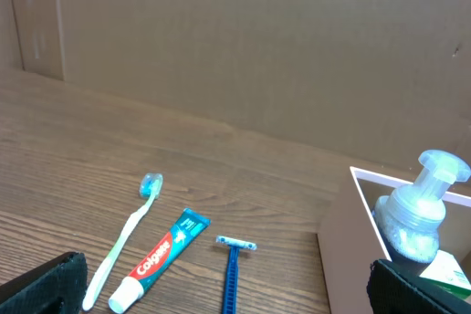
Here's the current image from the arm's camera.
How much lateral travel brings the tool tip in line with the tube at (192,223)? No need to be exact.
=> left: 38 millimeters
how far away is the tube at (192,223) from the camera in this shot
No need to be exact.
=> 338 millimeters
